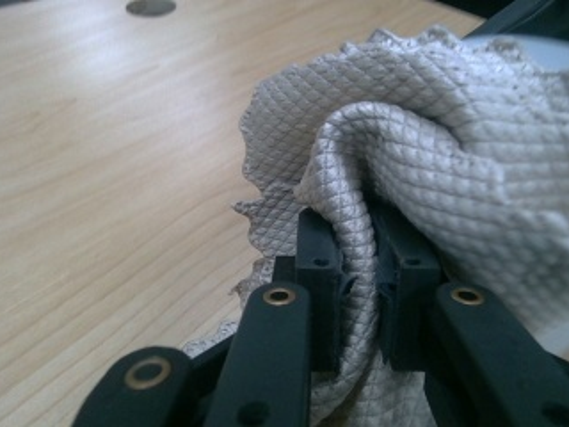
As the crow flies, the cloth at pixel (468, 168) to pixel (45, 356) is 18.5 cm.
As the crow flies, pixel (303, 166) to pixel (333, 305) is 5.5 cm.
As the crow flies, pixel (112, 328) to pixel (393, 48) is 16.6 cm.
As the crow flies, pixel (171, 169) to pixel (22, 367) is 12.8 cm.
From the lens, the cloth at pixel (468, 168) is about 7.7 cm away.
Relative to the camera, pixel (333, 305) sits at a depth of 7.9 cm.
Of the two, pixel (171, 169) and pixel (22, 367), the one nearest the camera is pixel (22, 367).
